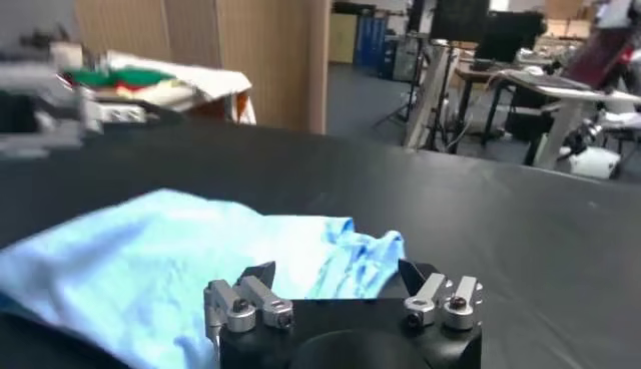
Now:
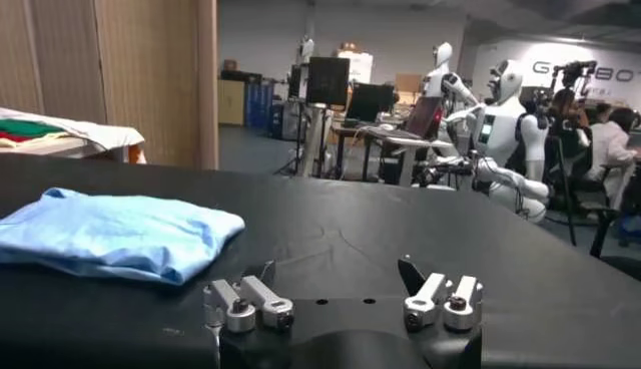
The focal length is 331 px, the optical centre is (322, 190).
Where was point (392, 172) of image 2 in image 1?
[527, 126]
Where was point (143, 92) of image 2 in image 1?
[255, 32]
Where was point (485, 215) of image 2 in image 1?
out of view
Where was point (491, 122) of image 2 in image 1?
out of view
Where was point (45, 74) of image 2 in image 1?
[170, 16]
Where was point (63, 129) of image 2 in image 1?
[176, 77]
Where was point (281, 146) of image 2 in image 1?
[393, 89]
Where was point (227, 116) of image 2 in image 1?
[337, 54]
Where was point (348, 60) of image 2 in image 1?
out of view
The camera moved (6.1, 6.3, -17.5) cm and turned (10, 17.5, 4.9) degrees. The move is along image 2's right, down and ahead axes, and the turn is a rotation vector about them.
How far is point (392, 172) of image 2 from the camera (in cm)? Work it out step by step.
In image 1: (527, 126)
Lens distortion: small
Corrected for the turn = (527, 126) rotated by (-10, -17.5, -4.9) degrees = (401, 178)
Parallax in x = 401 - 392 = 9 px, too small to triangulate
Depth ≈ 402.9 cm
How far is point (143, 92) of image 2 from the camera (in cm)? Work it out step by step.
In image 1: (255, 32)
Lens distortion: small
Corrected for the turn = (255, 32) rotated by (-10, -17.5, -4.9) degrees = (136, 95)
Parallax in x = 136 - 143 = -7 px, too small to triangulate
Depth ≈ 186.5 cm
